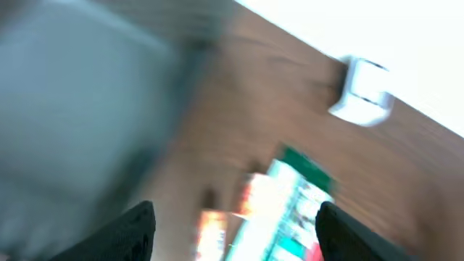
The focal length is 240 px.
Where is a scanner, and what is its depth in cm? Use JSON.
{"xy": [362, 90], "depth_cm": 49.2}
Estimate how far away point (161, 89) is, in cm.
39.0
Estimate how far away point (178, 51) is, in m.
0.440
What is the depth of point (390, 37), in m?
0.484
